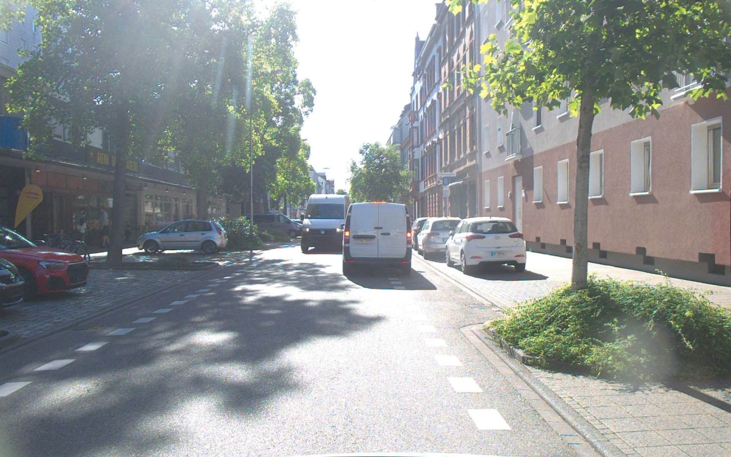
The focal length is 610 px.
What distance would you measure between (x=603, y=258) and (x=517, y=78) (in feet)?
40.0

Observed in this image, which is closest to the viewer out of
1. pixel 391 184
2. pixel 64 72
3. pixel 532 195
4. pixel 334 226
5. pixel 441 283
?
pixel 441 283

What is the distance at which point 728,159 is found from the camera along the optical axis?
472 inches

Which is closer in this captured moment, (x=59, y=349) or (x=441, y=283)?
(x=59, y=349)

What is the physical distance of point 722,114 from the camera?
12.2 meters

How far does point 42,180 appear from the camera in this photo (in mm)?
27555

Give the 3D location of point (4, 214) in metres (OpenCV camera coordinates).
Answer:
(-15.68, -0.44, 26.28)

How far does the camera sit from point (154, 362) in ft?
22.4

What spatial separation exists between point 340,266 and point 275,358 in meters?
12.6

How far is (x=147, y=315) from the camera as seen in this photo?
10332 millimetres

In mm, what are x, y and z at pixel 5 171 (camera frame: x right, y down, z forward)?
(-15393, -2134, 25863)

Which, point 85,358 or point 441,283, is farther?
point 441,283

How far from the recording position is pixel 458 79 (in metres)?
7.83

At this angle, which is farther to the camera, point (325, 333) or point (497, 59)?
point (325, 333)

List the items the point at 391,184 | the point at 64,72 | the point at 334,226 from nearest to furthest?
the point at 64,72 → the point at 334,226 → the point at 391,184

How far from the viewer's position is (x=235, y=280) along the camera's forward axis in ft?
51.7

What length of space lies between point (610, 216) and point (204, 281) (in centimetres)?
1131

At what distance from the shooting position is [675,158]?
45.8 ft

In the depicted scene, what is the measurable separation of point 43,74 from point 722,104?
18.2 meters

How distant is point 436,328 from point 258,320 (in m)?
2.73

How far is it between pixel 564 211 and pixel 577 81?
15.0 m

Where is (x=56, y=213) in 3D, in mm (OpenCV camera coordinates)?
(-14801, -512, 28909)

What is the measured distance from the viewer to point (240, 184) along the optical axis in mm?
41889
